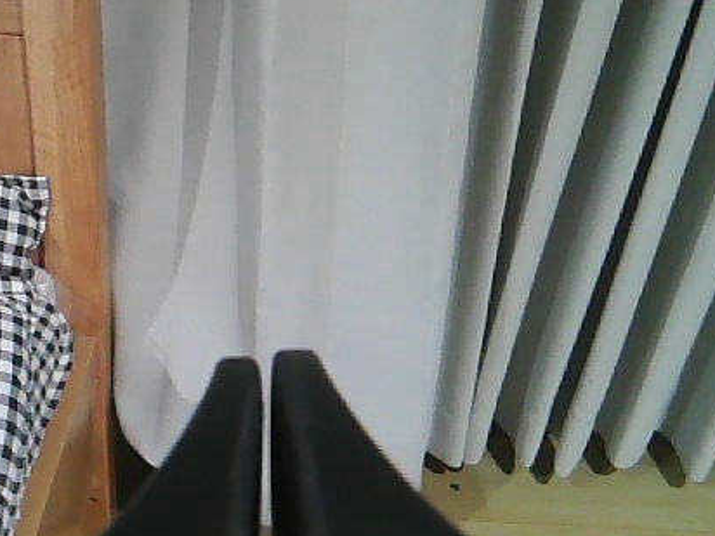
Find the real distance, not the image one, between the spot at pixel (459, 328) and the spot at pixel (261, 207). Use centimeters. Round it. Format: JSON
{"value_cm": 41}
Nearer to camera: the spot at pixel (459, 328), or the spot at pixel (221, 224)? Format: JSON
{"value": "spot at pixel (221, 224)"}
Distance from the spot at pixel (221, 224) to the spot at pixel (424, 89), in centimeters? Round it. Format: JSON
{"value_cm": 27}
Between the spot at pixel (174, 522) and the spot at pixel (637, 434), which is further from where the shot was taken? Format: JSON
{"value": "spot at pixel (637, 434)"}
Measure the spot at pixel (174, 522) to the spot at pixel (637, 434), straight line. Use centimeters. Round it. Format: JSON
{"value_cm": 139}
Can you tell how far the spot at pixel (261, 207) is from the camera, in centimeters? Round it. Format: JSON
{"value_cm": 92}
